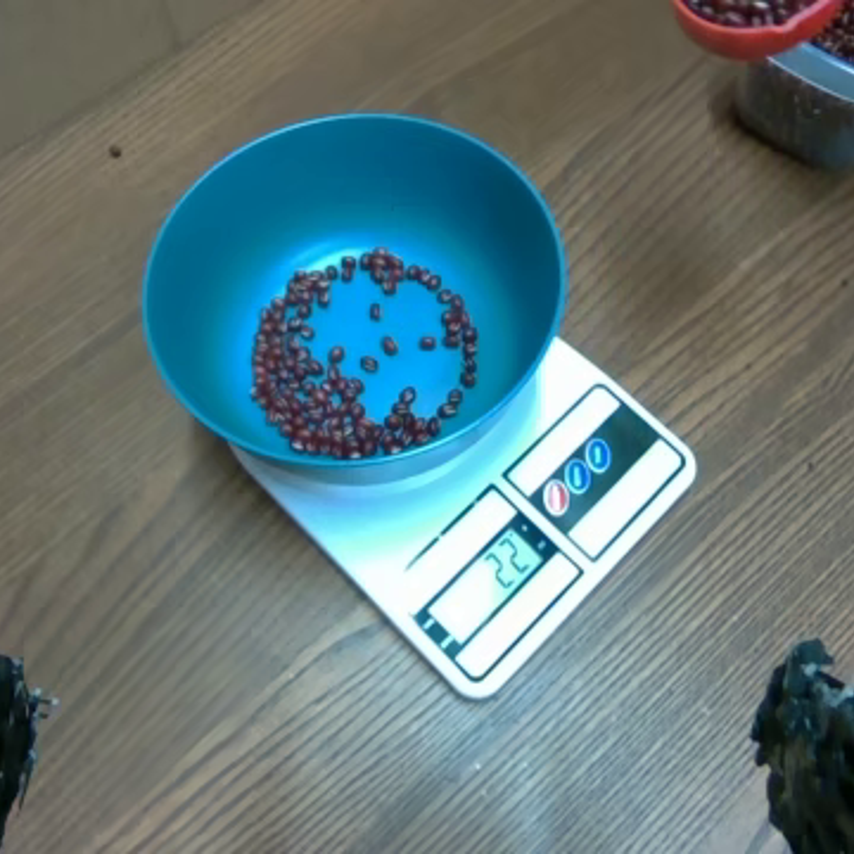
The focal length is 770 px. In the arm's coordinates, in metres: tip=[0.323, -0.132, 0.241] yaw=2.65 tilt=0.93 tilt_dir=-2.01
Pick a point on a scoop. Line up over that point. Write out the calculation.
Scoop: at (743, 43)
Where the gripper would land: (442, 784)
Offset right in the picture ≈ 0.112 m
Offset up in the picture ≈ 0.235 m
Picture right, in the arm's axes = (cos(yaw), sin(yaw)) = (cos(2.65), sin(2.65)) = (-0.882, 0.472)
Picture up, in the arm's axes = (-sin(yaw), cos(yaw)) = (-0.472, -0.882)
Move = offset right × picture right + offset up × picture up = 0.112 × (-0.882, 0.472) + 0.235 × (-0.472, -0.882) = (-0.210, -0.154) m
New position = tip + move = (0.323, -0.132) + (-0.210, -0.154) = (0.113, -0.286) m
Length of the move = √((-0.210)² + (-0.154)²) = 0.260 m
Lined up to begin with (within 0.02 m)? 0.260 ≥ 0.02, so no
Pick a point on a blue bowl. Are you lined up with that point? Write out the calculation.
Blue bowl: at (347, 186)
Where the gripper would land: (442, 784)
Offset right in the picture ≈ -0.041 m
Offset up in the picture ≈ 0.249 m
Picture right, in the arm's axes = (cos(yaw), sin(yaw)) = (cos(2.65), sin(2.65)) = (-0.882, 0.472)
Picture up, in the arm's axes = (-sin(yaw), cos(yaw)) = (-0.472, -0.882)
Move = offset right × picture right + offset up × picture up = -0.041 × (-0.882, 0.472) + 0.249 × (-0.472, -0.882) = (-0.081, -0.239) m
New position = tip + move = (0.323, -0.132) + (-0.081, -0.239) = (0.242, -0.371) m
Length of the move = √((-0.081)² + (-0.239)²) = 0.252 m
Lined up (within 0.02 m)? 0.252 ≥ 0.02, so no
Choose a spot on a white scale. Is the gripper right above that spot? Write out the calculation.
White scale: at (494, 534)
Where the gripper would land: (442, 784)
Offset right in the picture ≈ 0.024 m
Offset up in the picture ≈ 0.099 m
Picture right, in the arm's axes = (cos(yaw), sin(yaw)) = (cos(2.65), sin(2.65)) = (-0.882, 0.472)
Picture up, in the arm's axes = (-sin(yaw), cos(yaw)) = (-0.472, -0.882)
Move = offset right × picture right + offset up × picture up = 0.024 × (-0.882, 0.472) + 0.099 × (-0.472, -0.882) = (-0.068, -0.076) m
New position = tip + move = (0.323, -0.132) + (-0.068, -0.076) = (0.255, -0.208) m
Length of the move = √((-0.068)² + (-0.076)²) = 0.102 m
Lined up (within 0.02 m)? 0.102 ≥ 0.02, so no
